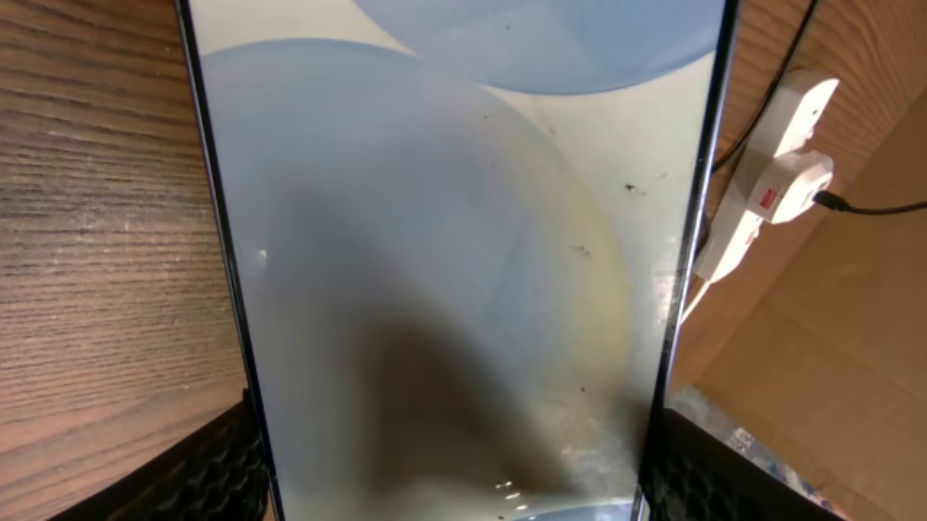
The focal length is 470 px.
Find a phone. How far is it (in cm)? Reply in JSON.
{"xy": [458, 143], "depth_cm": 6.8}
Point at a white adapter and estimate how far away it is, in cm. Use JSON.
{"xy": [784, 174], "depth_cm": 36.7}
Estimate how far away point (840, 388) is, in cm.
73.4
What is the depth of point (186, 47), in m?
0.06
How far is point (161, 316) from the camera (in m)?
0.17
